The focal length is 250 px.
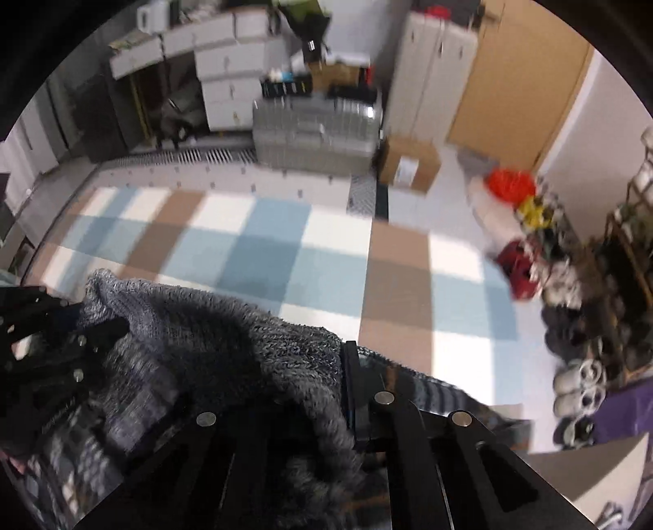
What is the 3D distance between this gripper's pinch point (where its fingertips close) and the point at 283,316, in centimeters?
7.5

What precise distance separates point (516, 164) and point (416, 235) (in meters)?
1.52

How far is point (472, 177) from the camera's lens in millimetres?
1057

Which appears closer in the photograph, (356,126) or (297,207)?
(297,207)

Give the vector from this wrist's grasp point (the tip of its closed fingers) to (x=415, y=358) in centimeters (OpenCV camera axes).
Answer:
(6.3, 2.5, 5.5)

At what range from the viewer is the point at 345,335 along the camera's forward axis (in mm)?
188

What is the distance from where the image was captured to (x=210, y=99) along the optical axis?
767 mm

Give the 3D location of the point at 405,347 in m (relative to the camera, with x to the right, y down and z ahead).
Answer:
(0.058, 0.052, 0.188)

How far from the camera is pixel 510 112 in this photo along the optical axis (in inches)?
34.69

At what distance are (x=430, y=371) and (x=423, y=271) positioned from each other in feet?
0.31

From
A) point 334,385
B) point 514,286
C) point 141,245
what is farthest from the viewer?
point 514,286

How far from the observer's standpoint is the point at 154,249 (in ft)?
0.69

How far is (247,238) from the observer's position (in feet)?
0.75

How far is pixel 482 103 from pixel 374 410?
1511 millimetres

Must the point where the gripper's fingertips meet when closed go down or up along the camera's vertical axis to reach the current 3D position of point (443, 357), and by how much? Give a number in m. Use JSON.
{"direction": "down", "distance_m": 0.027}

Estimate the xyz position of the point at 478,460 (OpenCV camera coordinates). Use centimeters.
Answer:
(4.2, 5.2, 4.9)

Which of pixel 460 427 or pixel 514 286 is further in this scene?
pixel 514 286

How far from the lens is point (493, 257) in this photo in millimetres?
785

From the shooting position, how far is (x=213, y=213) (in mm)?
242

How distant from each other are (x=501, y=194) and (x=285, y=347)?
48.79 inches

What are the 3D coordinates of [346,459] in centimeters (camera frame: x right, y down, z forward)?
(0.5, 6.4, 7.3)

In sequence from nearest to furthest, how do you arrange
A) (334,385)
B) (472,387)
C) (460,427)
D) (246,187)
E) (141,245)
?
1. (460,427)
2. (334,385)
3. (472,387)
4. (141,245)
5. (246,187)

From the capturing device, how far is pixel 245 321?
12.2 cm

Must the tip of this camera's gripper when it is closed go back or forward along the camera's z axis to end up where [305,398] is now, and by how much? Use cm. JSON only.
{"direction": "back", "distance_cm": 4.4}

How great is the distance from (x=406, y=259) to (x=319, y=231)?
0.09m

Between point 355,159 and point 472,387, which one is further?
point 355,159

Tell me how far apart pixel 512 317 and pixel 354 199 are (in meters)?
0.72
